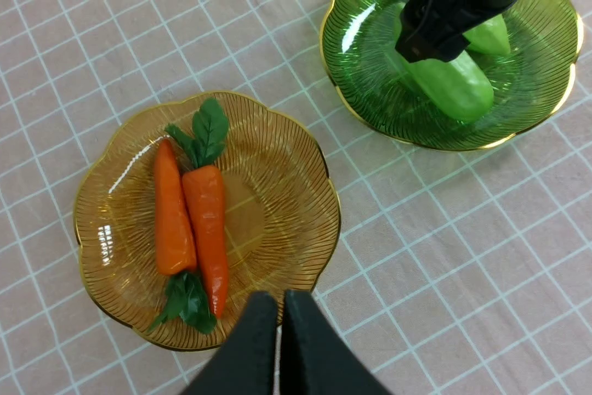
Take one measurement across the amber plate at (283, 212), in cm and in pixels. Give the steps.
Real size ≈ 24.7 cm
Edge pixels: (79, 264), (328, 174)
Size in the image = √((328 − 79)² + (264 − 174)²) = 265 px
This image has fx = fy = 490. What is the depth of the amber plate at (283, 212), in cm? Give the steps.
Distance = focal length × real size ÷ size in the image = 490 × 24.7 ÷ 265 = 45.7 cm
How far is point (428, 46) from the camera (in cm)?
37.0
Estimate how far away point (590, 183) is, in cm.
47.7
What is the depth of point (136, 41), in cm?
57.3
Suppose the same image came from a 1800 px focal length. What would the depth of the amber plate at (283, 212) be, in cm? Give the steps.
Distance = focal length × real size ÷ size in the image = 1800 × 24.7 ÷ 265 = 167.8 cm
